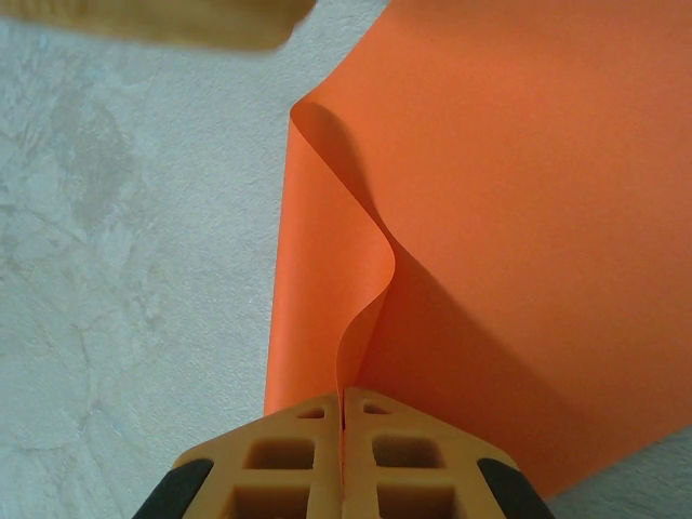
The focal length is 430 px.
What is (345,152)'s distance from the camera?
0.099 m

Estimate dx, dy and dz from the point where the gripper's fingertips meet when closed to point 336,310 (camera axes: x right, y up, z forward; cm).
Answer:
(-0.2, 2.2, 0.2)

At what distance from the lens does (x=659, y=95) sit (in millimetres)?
68

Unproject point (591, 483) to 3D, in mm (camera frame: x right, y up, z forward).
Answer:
(42, -38, 71)

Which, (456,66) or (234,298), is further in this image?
(234,298)

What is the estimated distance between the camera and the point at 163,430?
13.1 centimetres

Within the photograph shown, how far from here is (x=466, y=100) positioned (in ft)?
0.279

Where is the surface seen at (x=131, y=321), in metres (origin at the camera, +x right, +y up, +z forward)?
(-0.072, -0.022, 0.143)

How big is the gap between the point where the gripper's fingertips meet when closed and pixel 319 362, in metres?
0.012

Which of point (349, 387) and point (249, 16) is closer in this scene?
point (249, 16)

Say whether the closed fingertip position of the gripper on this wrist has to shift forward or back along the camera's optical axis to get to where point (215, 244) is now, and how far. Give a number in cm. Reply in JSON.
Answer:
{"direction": "forward", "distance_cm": 2.9}

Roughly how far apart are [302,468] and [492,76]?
0.080 meters

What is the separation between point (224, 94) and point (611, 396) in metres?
0.120

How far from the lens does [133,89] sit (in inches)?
5.92

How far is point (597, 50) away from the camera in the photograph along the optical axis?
73mm

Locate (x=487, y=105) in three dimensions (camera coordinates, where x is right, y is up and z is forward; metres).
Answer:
(0.028, 0.030, 0.083)

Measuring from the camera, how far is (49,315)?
0.174m

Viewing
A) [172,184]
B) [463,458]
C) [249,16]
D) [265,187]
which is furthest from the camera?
[172,184]

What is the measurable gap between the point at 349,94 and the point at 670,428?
0.089 meters

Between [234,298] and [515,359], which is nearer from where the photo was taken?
[515,359]

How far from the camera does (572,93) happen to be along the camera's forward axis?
0.074m

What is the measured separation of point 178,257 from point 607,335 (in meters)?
0.114

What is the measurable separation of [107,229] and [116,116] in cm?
4.2

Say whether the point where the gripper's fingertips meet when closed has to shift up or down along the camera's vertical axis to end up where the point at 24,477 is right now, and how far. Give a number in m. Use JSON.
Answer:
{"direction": "down", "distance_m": 0.058}

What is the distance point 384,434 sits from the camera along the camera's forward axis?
7.2 centimetres

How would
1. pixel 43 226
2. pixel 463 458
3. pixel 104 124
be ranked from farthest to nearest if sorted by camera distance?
1. pixel 43 226
2. pixel 104 124
3. pixel 463 458
